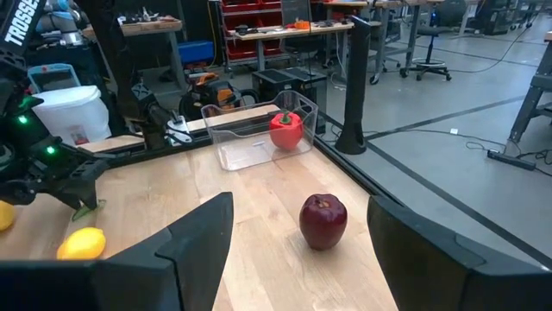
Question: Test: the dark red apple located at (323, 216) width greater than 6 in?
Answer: no

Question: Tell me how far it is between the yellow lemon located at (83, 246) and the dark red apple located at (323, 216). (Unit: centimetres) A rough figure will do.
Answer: 35 cm

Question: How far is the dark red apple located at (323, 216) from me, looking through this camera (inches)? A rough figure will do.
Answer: 15 in

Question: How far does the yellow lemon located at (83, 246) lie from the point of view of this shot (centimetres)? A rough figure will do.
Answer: 41 cm

